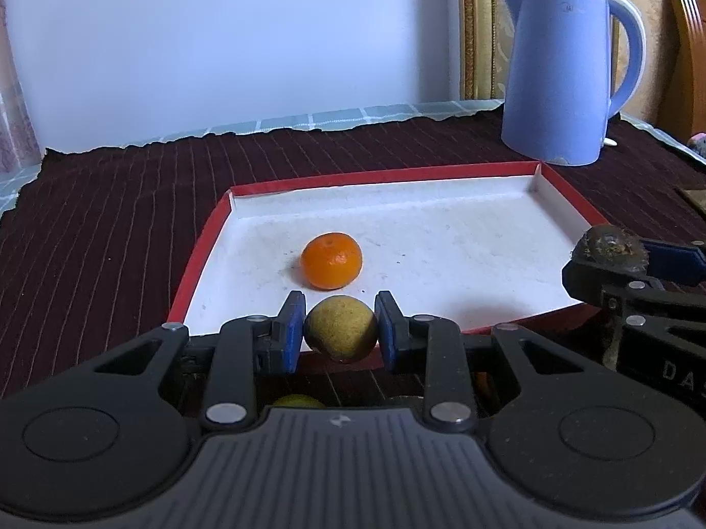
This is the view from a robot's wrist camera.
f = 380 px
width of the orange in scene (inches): 1.7
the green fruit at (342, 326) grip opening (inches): 1.0
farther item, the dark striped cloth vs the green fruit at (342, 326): dark striped cloth
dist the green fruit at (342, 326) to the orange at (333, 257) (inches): 5.3
